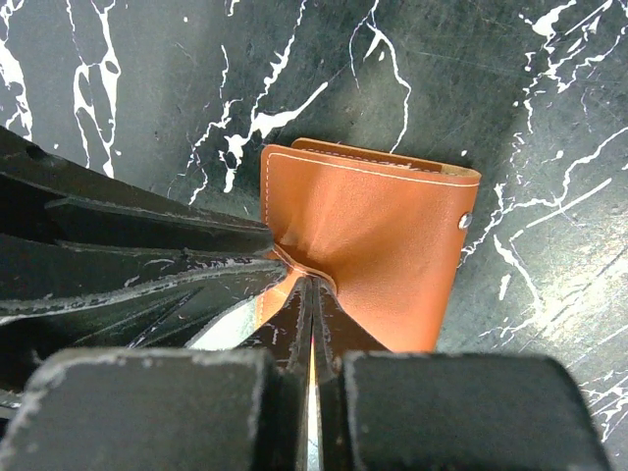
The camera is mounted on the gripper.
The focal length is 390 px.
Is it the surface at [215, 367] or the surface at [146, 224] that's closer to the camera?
The surface at [215, 367]
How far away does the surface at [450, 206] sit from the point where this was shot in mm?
Approximately 128 millimetres
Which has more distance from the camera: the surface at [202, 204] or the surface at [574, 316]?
The surface at [202, 204]
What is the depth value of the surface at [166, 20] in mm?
Approximately 151 millimetres
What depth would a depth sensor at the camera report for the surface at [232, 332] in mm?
Approximately 201 millimetres
